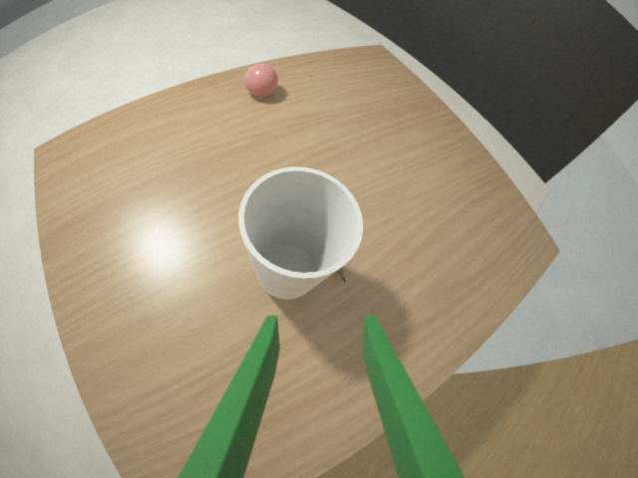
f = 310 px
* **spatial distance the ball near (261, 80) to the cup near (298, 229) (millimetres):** 187
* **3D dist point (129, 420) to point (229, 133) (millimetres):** 288
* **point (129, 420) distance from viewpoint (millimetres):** 181
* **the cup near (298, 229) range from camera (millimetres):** 247
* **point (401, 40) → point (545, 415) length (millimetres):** 863
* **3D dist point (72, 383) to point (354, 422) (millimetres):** 236
